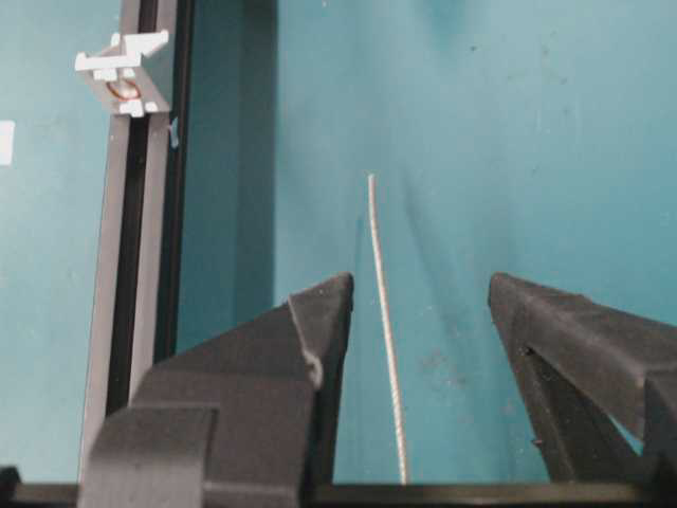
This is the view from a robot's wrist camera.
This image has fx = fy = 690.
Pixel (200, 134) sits 25.9 cm from the camera.
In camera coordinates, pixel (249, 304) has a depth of 23.8 cm.
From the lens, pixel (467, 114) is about 25.3 cm away.
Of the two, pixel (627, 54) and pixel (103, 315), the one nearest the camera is pixel (103, 315).
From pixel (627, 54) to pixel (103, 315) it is 20.7 cm.
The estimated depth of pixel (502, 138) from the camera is 24.9 cm.
